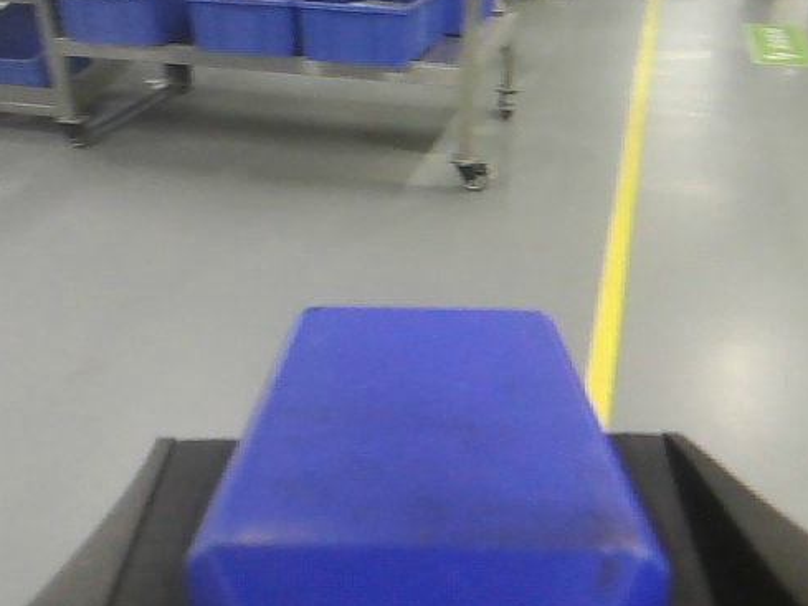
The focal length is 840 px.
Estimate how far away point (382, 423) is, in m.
0.10
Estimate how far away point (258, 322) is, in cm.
198.9
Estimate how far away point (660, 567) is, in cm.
7.3
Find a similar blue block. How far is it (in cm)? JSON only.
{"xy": [425, 525], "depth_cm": 7.7}
